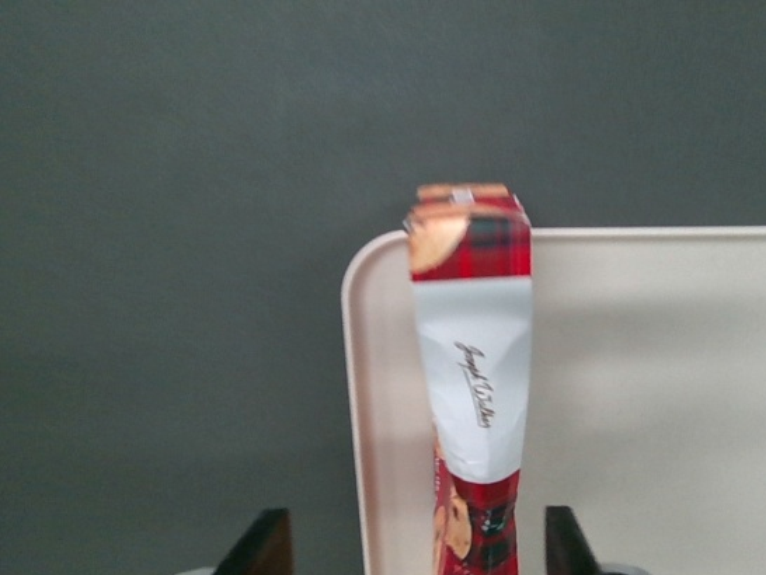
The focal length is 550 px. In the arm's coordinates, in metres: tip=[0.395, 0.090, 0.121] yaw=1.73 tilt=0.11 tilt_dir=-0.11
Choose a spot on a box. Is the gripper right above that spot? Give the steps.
Box: pixel (477, 407)
Where the gripper would land: (433, 386)
Gap right in the picture ≈ 0.020 m
Gap up in the picture ≈ 0.025 m (as if seen from straight overhead; perspective puts the point's pixel below the landing spot)
Picture right, in the arm's axes = (cos(yaw), sin(yaw)) = (cos(1.73), sin(1.73)) = (-0.159, 0.987)
Picture up, in the arm's axes = (-sin(yaw), cos(yaw)) = (-0.987, -0.159)
Move = gap right * picture right + gap up * picture up = 0.020 * (-0.159, 0.987) + 0.025 * (-0.987, -0.159) = (-0.028, 0.016) m
New position = tip + move = (0.395, 0.090) + (-0.028, 0.016) = (0.367, 0.106) m
Distance to move = sqrt((-0.028)^2 + 0.016^2) = 0.032 m
Lined up (within 0.02 m)? 0.032 >= 0.02, so no
